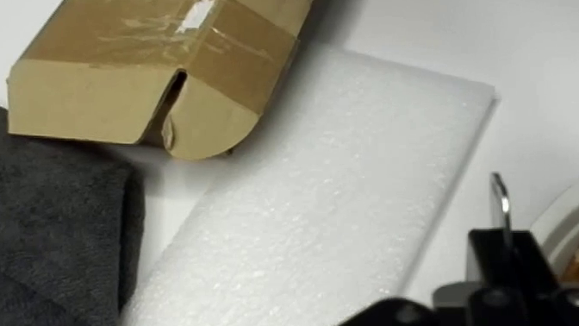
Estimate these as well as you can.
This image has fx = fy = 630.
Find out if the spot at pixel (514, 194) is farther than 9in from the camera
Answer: Yes
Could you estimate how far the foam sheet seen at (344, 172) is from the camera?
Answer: 12.5in
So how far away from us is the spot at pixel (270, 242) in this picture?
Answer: 12.0in
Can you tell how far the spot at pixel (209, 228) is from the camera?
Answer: 12.5in
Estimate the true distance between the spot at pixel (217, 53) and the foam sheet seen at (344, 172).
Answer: 3.3in
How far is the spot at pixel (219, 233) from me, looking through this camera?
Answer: 12.4in
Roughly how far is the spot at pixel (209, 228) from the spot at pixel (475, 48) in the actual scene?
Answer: 7.0in
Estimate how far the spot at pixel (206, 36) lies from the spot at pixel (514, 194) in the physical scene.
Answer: 6.7in
